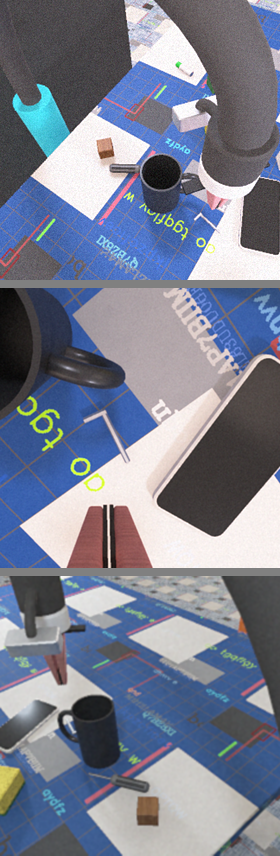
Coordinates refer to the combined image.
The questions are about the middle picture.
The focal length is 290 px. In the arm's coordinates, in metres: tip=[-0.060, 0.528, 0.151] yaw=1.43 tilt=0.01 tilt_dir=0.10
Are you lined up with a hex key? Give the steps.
Hex key: pixel (111, 429)
Spot straight below the gripper: (106, 435)
Error right in the image ≈ 0.003 m
Error up in the image ≈ 0.006 m
Image right, in the arm's axes = (cos(yaw), sin(yaw)) = (cos(1.43), sin(1.43)) = (0.140, 0.990)
Image up, in the arm's axes = (-sin(yaw), cos(yaw)) = (-0.990, 0.140)
Move = error right · image right + error up · image up = 0.003 · (0.140, 0.990) + 0.006 · (-0.990, 0.140) = (-0.006, 0.004) m
Goal = tip + move = (-0.060, 0.528) + (-0.006, 0.004) = (-0.066, 0.532) m
Length of the move = √((-0.006)² + 0.004²) = 0.007 m
Lined up (within 0.02 m)? 0.007 < 0.02, so yes
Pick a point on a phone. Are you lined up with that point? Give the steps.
Phone: pixel (242, 445)
Spot straight below the gripper: (106, 435)
Error right in the image ≈ 0.101 m
Error up in the image ≈ -0.007 m
Image right, in the arm's axes = (cos(yaw), sin(yaw)) = (cos(1.43), sin(1.43)) = (0.140, 0.990)
Image up, in the arm's axes = (-sin(yaw), cos(yaw)) = (-0.990, 0.140)
Move = error right · image right + error up · image up = 0.101 · (0.140, 0.990) + (-0.007) · (-0.990, 0.140) = (0.021, 0.099) m
Goal = tip + move = (-0.060, 0.528) + (0.021, 0.099) = (-0.039, 0.627) m
Length of the move = √(0.021² + 0.099²) = 0.101 m
Lined up (within 0.02 m)? 0.101 ≥ 0.02, so no
